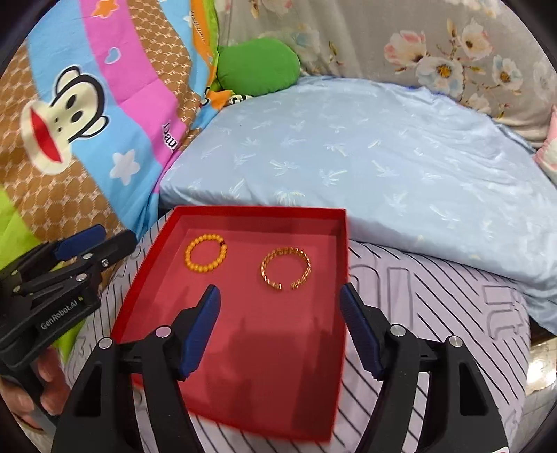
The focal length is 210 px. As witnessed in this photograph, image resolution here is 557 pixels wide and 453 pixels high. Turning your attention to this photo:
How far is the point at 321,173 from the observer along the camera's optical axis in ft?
1.04

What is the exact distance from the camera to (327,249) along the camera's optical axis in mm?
269

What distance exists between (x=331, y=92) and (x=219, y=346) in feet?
2.61

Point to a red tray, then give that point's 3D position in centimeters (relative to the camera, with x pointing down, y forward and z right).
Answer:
[251,348], at (11.8, 20.0, -2.9)

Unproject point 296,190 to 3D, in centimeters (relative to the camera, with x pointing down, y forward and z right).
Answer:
(-6.1, 29.7, 2.4)

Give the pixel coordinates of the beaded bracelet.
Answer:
[205, 253]

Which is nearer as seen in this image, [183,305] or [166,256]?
[183,305]

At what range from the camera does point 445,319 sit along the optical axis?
18.0 cm

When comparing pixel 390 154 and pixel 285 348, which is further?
pixel 390 154

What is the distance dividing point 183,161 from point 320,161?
0.28m

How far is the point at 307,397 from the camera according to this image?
0.527ft

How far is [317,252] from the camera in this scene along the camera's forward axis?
268mm

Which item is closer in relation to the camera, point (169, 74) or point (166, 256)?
point (166, 256)

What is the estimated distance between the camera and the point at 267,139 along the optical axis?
411 millimetres

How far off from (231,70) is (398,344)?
88.0cm

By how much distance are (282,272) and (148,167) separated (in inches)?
12.72

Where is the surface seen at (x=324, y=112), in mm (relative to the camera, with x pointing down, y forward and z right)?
(-319, 491, 119)

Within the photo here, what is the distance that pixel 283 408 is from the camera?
0.507 feet

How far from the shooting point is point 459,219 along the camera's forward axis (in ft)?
0.75

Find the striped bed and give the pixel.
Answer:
(435, 307)
